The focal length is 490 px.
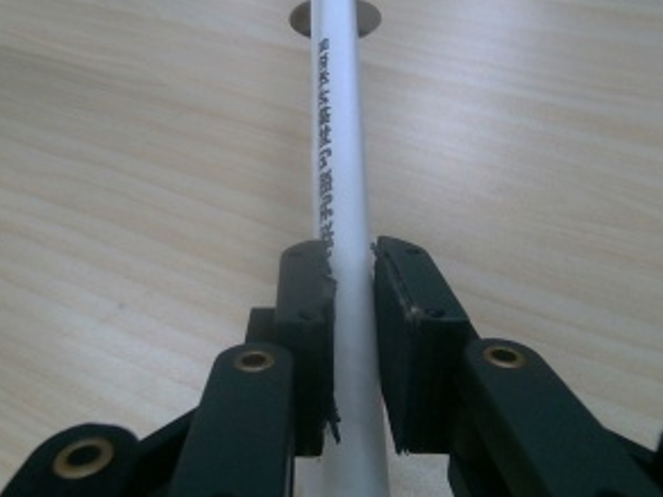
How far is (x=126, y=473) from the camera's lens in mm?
54

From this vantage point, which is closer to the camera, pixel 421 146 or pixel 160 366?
pixel 160 366

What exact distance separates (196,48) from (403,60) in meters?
0.10

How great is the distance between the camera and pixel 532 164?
0.656 ft

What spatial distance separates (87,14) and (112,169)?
0.14 metres

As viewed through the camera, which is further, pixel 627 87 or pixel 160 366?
pixel 627 87

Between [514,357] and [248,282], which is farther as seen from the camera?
[248,282]

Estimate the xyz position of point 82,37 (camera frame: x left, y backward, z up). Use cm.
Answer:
(13.4, -25.6, 11.4)

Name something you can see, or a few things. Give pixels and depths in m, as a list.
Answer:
- tube (337, 175): 0.126 m

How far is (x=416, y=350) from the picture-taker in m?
0.08

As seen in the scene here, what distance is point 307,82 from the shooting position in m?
0.23

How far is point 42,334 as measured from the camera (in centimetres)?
15.0

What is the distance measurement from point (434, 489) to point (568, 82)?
0.642 ft

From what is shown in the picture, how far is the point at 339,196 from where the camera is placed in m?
0.12

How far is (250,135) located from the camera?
0.684 feet

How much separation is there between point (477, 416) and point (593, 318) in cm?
11.0

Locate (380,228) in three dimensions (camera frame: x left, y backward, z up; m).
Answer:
(-0.017, -0.179, 0.007)

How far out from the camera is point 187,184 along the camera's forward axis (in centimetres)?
19.0
